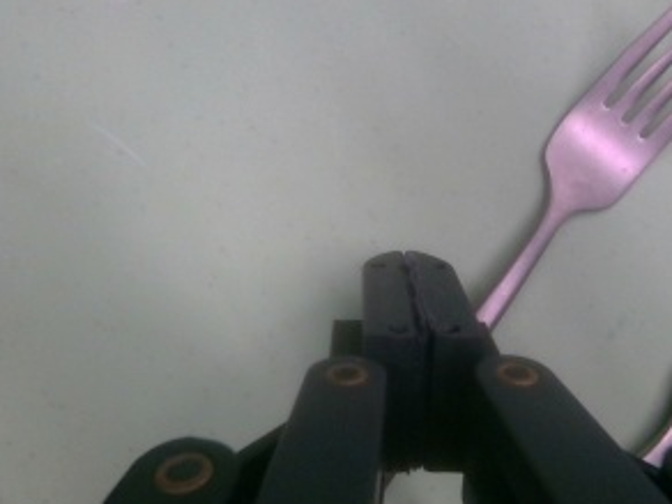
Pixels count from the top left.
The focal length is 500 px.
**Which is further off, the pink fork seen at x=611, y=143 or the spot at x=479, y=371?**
the pink fork seen at x=611, y=143

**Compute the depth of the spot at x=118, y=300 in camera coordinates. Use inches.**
approx. 4.3 in

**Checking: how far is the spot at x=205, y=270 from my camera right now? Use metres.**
approx. 0.111 m

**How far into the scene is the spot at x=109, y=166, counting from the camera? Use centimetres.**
approx. 11.1 cm

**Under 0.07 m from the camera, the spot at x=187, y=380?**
no

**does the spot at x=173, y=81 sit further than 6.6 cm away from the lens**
yes

